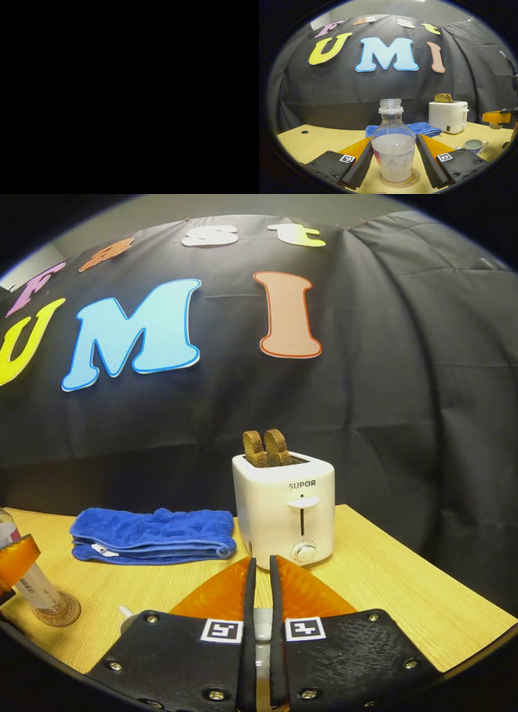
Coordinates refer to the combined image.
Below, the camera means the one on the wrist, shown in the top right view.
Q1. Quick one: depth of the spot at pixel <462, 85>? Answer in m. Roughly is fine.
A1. 0.51 m

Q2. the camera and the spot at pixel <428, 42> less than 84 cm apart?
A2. yes

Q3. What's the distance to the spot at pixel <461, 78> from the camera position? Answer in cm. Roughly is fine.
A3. 52 cm

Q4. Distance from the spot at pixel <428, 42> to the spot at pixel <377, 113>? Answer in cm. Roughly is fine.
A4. 73 cm

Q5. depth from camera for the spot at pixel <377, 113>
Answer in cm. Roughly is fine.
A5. 45 cm

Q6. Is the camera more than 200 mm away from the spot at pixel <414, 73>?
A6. yes

